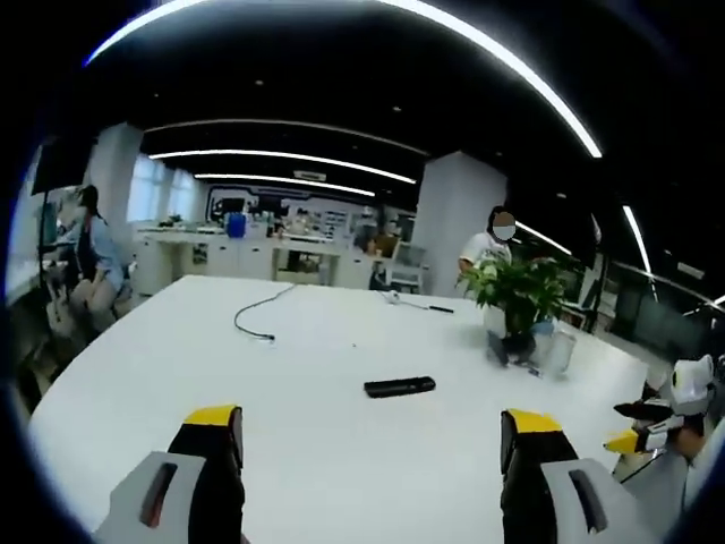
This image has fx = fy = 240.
What's the depth to the spot at pixel (369, 479) (inches)? Number only.
Answer:
9.0
Which sits further from the lens, the spot at pixel (207, 381) or the spot at pixel (273, 431)?
Answer:
spot at pixel (207, 381)
What's the distance to the spot at pixel (195, 150) from the camera position (inches)? Number only.
Answer:
111.7
Give me the range from the camera to the spot at pixel (461, 462). (in inches) Number only.
Answer:
10.4
i need the depth for the spot at pixel (256, 323)
(in inches) Number only.
Answer:
23.4
